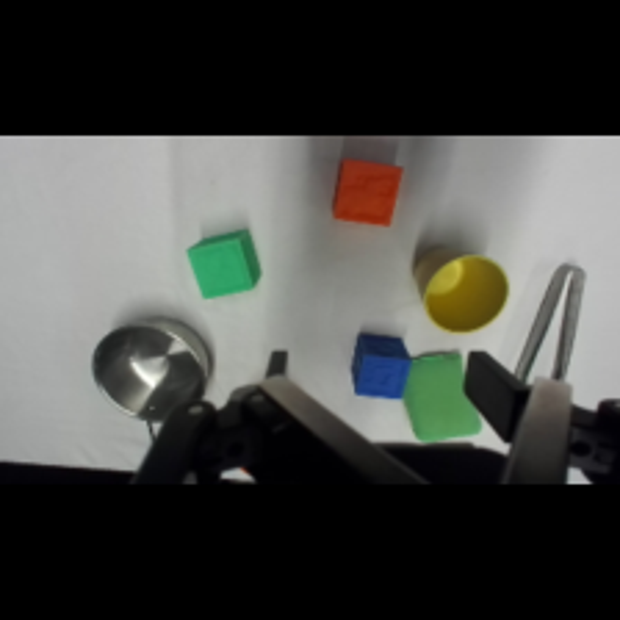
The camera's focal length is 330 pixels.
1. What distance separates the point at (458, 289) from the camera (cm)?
About 39 cm.
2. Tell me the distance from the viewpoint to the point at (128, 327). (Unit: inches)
About 15 in.
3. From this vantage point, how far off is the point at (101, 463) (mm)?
About 517 mm.
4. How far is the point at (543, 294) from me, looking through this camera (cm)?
About 40 cm.
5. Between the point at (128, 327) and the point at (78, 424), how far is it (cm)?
About 23 cm.
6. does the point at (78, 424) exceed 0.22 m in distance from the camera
Yes.
